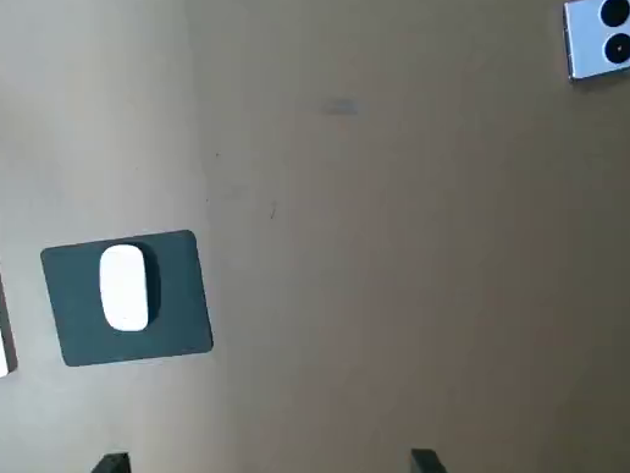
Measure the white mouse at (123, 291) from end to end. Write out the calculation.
Real size ≈ 11.2 cm
Edge pixels: (120, 244), (126, 331)
Size in pixels = √((126 − 120)² + (331 − 244)²) = 87 px
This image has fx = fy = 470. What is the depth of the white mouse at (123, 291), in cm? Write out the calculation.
Distance = focal length × real size / size in pixels = 470 × 11.2 / 87 = 60.5 cm
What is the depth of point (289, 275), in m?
0.61
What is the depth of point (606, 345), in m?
0.61
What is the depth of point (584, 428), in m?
0.63
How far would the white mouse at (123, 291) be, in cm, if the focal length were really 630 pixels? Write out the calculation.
Distance = focal length × real size / size in pixels = 630 × 11.2 / 87 = 81.1 cm
